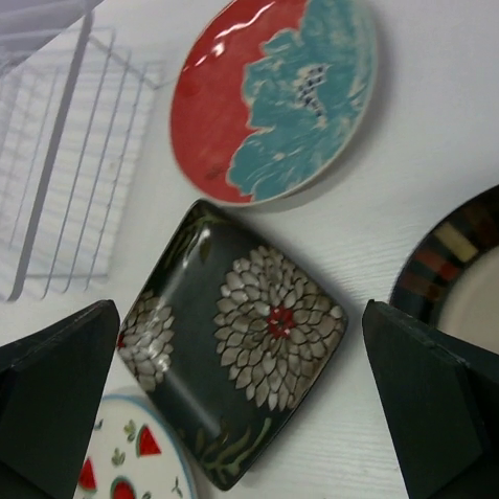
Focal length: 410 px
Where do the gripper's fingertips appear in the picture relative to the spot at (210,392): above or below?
above

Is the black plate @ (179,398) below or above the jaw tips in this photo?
below

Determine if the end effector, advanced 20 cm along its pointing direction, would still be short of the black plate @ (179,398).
no

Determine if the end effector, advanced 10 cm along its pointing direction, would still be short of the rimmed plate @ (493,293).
no

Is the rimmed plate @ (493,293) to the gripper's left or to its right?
right

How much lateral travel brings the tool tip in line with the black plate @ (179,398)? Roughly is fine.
0.06 m left

